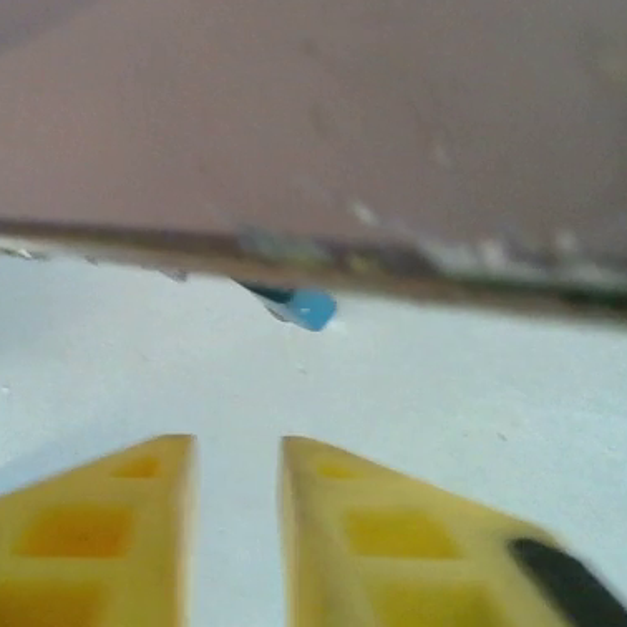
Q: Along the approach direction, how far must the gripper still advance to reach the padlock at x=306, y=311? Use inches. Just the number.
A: 1.9
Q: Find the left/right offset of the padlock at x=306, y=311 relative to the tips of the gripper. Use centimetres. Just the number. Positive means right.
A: 1.5
